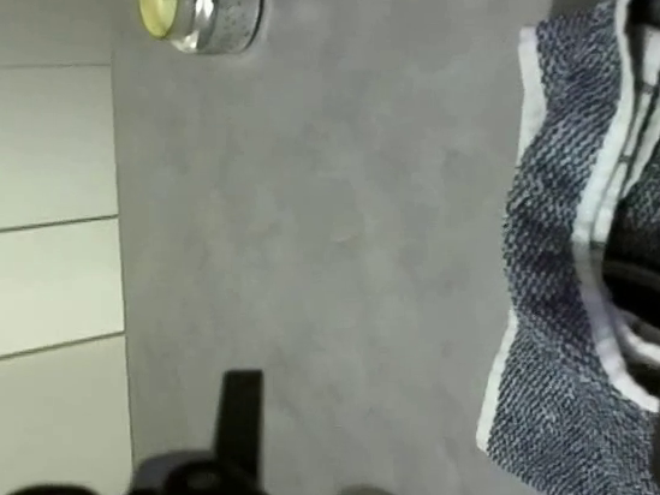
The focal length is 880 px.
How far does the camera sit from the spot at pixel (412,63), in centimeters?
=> 51.0
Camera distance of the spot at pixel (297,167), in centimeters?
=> 61.2
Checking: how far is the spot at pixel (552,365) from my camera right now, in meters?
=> 0.420
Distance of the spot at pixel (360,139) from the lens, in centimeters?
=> 55.4
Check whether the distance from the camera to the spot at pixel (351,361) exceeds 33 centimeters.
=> Yes.
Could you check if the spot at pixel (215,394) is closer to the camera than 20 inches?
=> No.
